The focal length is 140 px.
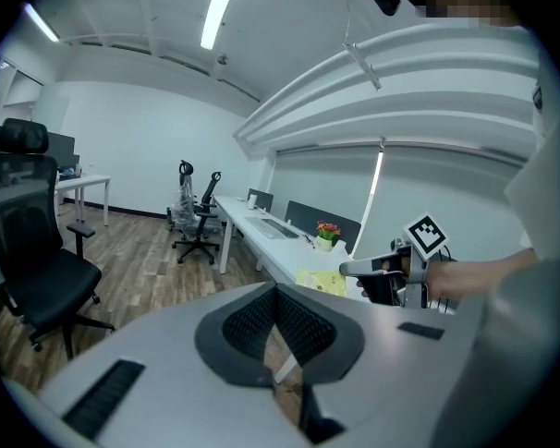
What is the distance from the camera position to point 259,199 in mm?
1973

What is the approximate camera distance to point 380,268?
204 mm

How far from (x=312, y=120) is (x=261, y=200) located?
1232 millimetres

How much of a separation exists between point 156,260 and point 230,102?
3.222m

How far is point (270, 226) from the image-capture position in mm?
1113

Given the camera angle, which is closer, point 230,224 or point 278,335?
point 278,335

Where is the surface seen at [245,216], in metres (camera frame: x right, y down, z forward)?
(-0.325, -0.068, 1.284)

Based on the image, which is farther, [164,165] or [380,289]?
[164,165]

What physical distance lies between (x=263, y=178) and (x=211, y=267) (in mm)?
1686

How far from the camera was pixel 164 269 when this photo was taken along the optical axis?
119.8cm

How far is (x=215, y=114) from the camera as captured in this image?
7.213ft

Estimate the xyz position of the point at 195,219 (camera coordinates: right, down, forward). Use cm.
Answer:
(-102.0, -4.7, 152.6)

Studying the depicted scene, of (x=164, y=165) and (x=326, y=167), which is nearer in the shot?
(x=326, y=167)

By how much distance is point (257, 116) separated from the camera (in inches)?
64.94

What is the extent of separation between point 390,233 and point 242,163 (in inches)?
114.46

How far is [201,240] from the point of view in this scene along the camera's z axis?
212.7cm

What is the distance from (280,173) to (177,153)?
1994 mm

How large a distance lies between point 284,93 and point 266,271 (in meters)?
2.100

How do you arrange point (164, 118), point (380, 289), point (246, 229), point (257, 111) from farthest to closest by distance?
point (164, 118), point (257, 111), point (246, 229), point (380, 289)

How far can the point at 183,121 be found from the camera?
1915 mm

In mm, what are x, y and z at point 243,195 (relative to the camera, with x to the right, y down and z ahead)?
(-828, -649, 3059)

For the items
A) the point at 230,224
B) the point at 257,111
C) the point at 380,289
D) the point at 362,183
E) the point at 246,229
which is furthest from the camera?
the point at 257,111

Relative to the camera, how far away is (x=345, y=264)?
0.785 ft
